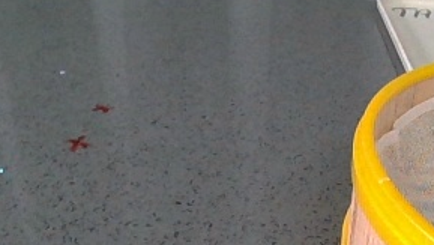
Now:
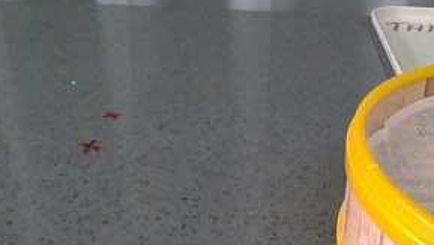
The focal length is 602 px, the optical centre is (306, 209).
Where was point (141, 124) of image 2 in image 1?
[133, 118]
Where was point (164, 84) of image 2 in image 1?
[158, 75]
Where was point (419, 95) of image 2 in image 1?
[431, 92]
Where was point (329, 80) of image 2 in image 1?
[333, 70]
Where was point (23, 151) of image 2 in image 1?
[6, 148]
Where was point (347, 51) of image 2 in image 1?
[351, 39]
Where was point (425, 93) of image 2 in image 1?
out of view
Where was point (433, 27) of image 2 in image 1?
out of view
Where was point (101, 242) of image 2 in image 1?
out of view
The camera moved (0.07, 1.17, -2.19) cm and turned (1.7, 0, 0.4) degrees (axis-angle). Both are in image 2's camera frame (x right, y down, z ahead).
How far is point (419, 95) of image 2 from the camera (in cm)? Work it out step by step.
Same point in image 1: (431, 92)
Lens distortion: small
With the camera's turn undone = (431, 92) rotated by (-1.7, 0, -0.4) degrees = (430, 110)
Disparity in y = 110 − 95 = 15 px
Pixels from centre = 110 − 209 = -99 px
Depth = (focal length × move down − pixels from centre × move ahead) / disparity = (602 × 1.17 − (-99) × (-2.19)) / 15 = (704.34 − 216.81) / 15 = 487.53 / 15 = 32.5 cm
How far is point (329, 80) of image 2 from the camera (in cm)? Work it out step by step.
Same point in image 1: (333, 70)
Lens distortion: small
With the camera's turn undone = (333, 70) rotated by (-1.7, 0, -0.4) degrees = (332, 89)
Disparity in y = 89 − 80 = 9 px, too small to triangulate
Depth ≈ 48.7 cm
